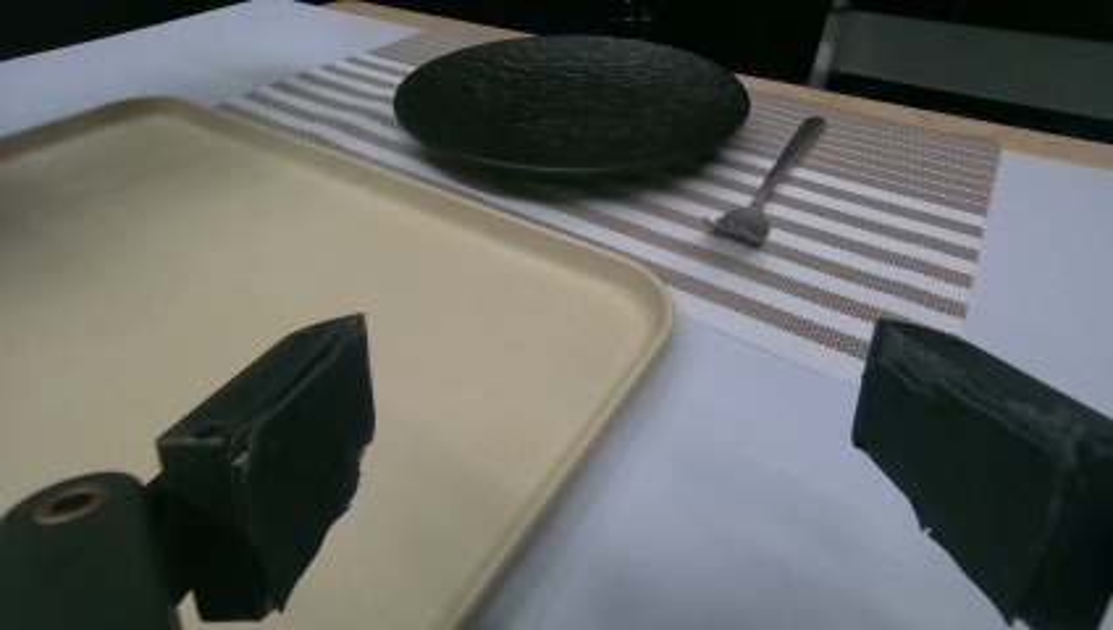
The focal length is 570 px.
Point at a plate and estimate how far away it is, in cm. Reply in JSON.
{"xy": [570, 101], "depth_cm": 36.3}
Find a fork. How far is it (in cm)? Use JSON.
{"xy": [773, 179], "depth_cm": 30.0}
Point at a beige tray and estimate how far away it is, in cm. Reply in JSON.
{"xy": [198, 263], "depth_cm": 24.9}
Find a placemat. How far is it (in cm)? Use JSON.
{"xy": [851, 237], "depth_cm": 26.6}
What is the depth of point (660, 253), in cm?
25.7
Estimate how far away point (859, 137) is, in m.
0.346
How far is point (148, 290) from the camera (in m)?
0.236
